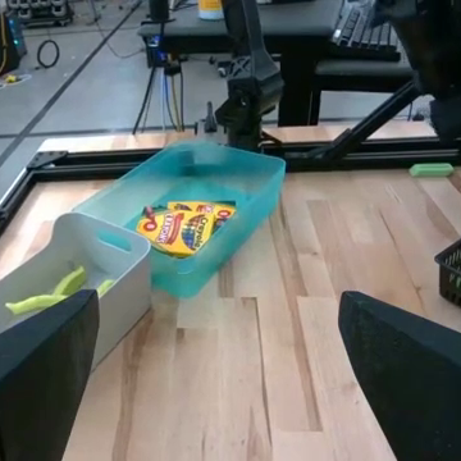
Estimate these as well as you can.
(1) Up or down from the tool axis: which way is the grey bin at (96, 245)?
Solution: Down
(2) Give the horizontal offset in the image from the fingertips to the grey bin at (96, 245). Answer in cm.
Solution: Left by 11 centimetres
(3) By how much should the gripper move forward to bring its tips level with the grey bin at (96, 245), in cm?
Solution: 37 centimetres
